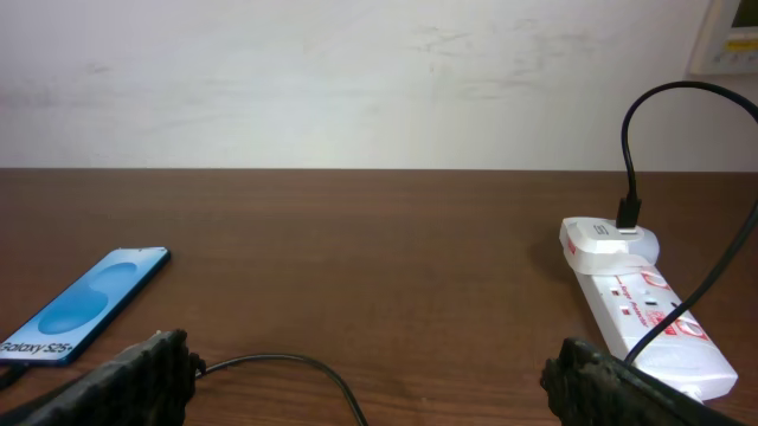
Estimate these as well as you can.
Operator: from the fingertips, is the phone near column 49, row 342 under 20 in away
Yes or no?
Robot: yes
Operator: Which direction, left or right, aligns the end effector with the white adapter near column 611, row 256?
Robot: right
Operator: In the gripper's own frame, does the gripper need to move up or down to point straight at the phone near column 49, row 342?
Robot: down
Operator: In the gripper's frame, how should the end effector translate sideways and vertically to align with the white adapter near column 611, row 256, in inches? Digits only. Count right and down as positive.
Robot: (7.8, 3.8)
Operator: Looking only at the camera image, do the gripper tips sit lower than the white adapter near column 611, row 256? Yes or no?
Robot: yes
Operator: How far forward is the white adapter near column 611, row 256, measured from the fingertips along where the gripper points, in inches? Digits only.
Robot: 8.2
